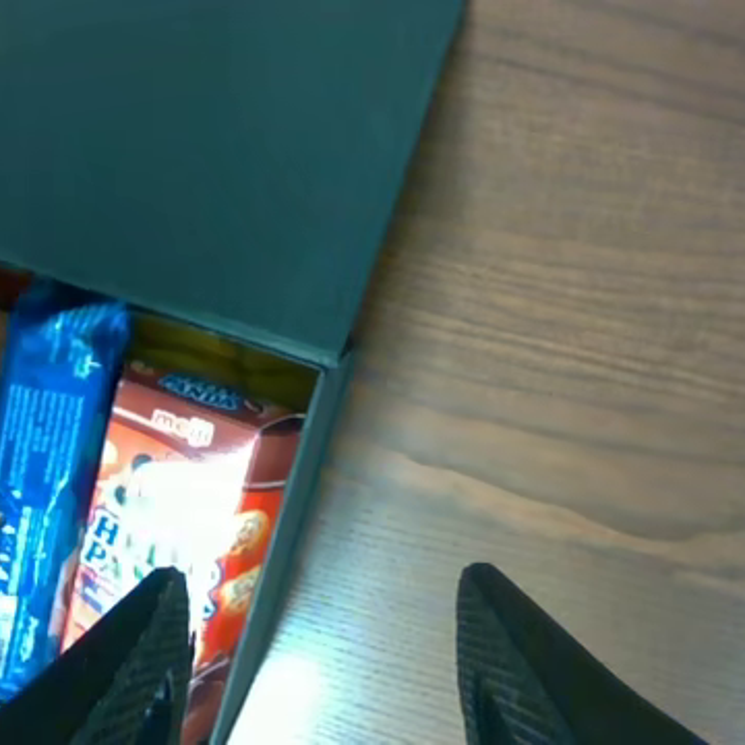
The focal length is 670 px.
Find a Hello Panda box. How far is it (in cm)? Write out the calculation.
Position in the image: (199, 441)
Endpoints: (88, 529), (257, 577)
Apparent size = sqrt((257 - 88)^2 + (577 - 529)^2) = 176 px
Physical size: about 6.8 cm
Depth = focal length * physical size / apparent size = 670 * 6.8 / 176 = 25.9 cm
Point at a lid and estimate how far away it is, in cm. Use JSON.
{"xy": [152, 145], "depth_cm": 25.5}
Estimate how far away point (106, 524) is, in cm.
25.6
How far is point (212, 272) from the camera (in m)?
0.24
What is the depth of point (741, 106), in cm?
26.9
